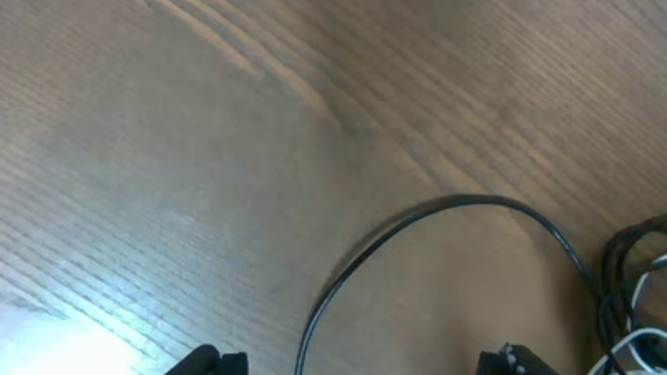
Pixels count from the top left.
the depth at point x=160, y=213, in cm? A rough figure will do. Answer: ~33 cm
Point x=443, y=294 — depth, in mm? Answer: ~367 mm
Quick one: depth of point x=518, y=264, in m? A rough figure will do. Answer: ~0.38 m
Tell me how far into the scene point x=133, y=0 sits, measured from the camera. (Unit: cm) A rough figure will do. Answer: ~33 cm
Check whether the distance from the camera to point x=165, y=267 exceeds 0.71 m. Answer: no
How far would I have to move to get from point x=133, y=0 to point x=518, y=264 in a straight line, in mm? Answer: ~308 mm
